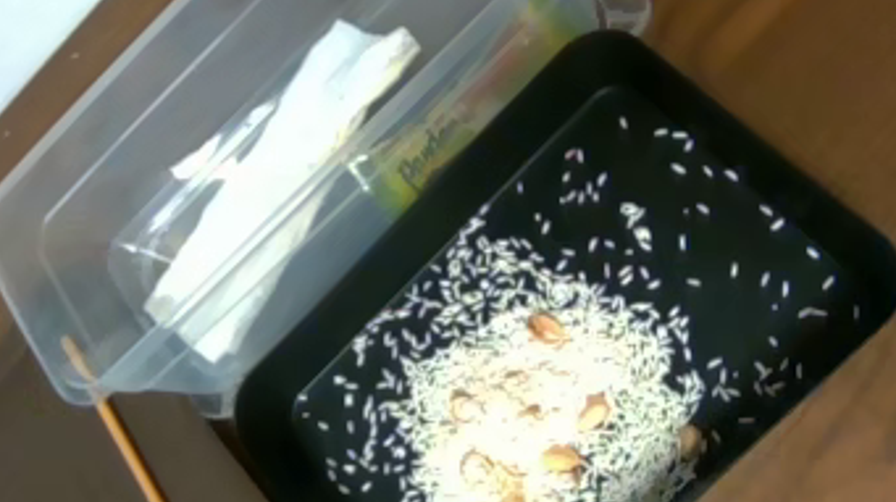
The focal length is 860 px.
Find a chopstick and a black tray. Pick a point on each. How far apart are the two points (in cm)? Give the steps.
Chopstick: pixel (148, 484), depth ~ 47.6 cm
Black tray: pixel (815, 264), depth ~ 37.8 cm
Gap in the image plane ~ 35.1 cm
Depth gap = 47.6 - 37.8 = 9.8 cm
Total distance = sqrt(gap in the image plane**2 + depth gap**2) = sqrt(35.1**2 + 9.8**2) = 36.4 cm
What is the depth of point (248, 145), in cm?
48.3
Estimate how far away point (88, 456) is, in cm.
49.9
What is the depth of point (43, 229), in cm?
43.2
